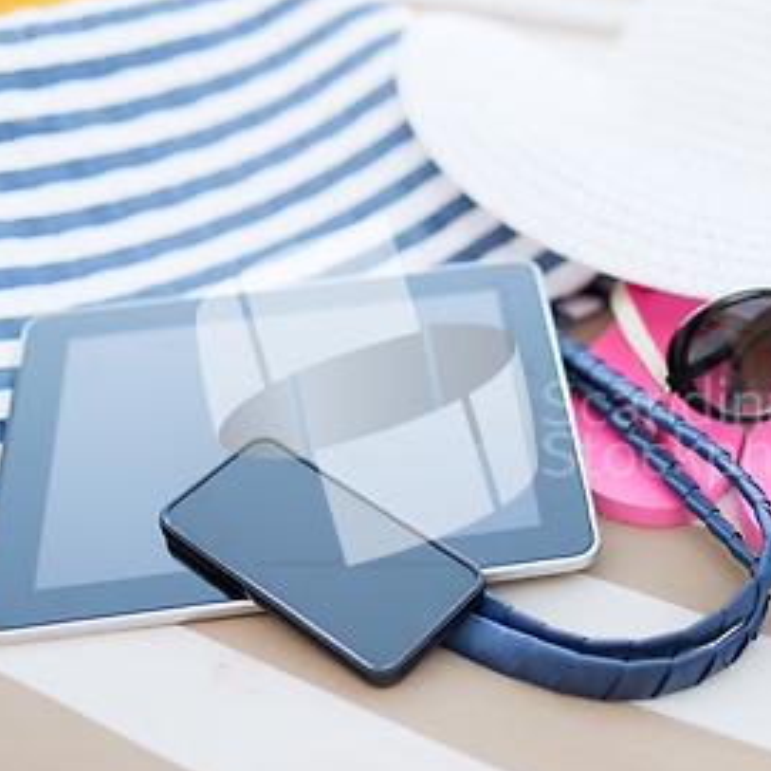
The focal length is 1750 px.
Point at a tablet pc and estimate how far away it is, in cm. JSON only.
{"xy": [248, 382], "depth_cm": 75.0}
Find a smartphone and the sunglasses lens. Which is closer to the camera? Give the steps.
Smartphone: at (322, 559), depth ~ 68.4 cm
Sunglasses lens: at (752, 357), depth ~ 76.0 cm
Comparison: 68.4 < 76.0
Answer: smartphone
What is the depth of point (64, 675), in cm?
66.2
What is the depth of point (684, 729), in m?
0.65
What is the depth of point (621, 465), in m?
0.74
